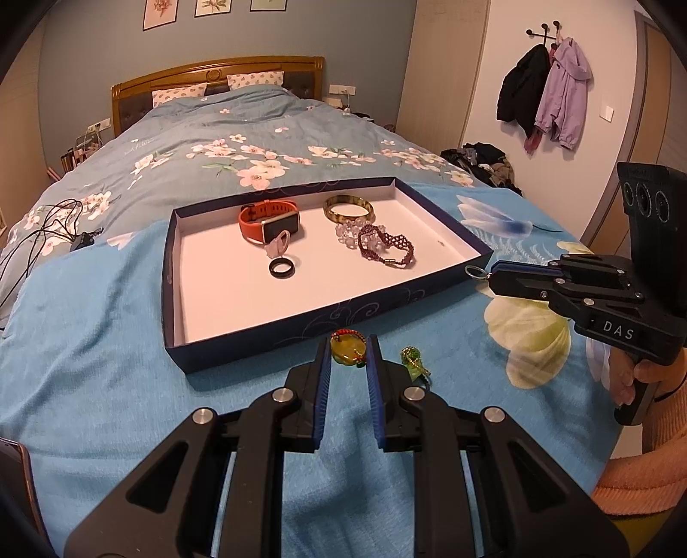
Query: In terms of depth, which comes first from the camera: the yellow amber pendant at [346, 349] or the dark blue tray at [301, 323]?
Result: the yellow amber pendant
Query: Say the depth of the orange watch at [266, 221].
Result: Maybe 24.2 cm.
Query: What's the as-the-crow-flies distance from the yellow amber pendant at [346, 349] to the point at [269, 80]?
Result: Around 208.7 cm, point to point.
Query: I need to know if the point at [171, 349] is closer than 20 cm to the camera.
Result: Yes
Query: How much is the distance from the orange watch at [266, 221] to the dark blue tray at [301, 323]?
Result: It's about 12.2 cm.
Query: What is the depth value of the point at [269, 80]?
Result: It's 148.6 cm away.
